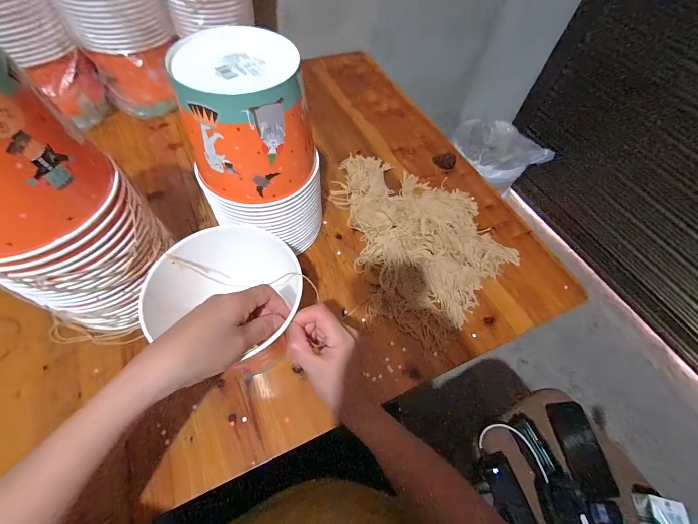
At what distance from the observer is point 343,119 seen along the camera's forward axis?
712 mm

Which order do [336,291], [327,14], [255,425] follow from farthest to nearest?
[327,14] → [336,291] → [255,425]

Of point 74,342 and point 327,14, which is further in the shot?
point 327,14

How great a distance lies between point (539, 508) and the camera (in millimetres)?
574

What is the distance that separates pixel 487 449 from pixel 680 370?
1090 millimetres

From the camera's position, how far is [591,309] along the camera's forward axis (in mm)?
1235

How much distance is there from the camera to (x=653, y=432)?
1.17 m

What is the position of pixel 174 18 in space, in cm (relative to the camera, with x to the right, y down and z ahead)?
(-31.9, -44.4, 55.8)

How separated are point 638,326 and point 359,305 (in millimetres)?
1401

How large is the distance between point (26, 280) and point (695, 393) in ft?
6.04

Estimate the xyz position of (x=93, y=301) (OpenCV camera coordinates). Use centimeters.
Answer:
(-30.6, 4.7, 36.6)

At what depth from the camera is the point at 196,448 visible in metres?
0.36

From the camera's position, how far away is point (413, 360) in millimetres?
430

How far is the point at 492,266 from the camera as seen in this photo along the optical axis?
50.6cm

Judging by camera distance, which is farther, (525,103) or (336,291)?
(525,103)

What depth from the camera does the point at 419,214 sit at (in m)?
0.53

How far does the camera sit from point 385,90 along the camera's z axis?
776mm

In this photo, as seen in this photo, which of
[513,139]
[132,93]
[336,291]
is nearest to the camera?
[336,291]

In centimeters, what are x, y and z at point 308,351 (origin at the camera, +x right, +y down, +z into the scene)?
(-4.0, 9.0, 30.7)

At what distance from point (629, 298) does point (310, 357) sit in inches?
60.47

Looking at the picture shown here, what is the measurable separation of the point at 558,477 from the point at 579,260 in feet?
3.57

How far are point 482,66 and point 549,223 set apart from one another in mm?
788

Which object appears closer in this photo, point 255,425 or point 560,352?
point 255,425
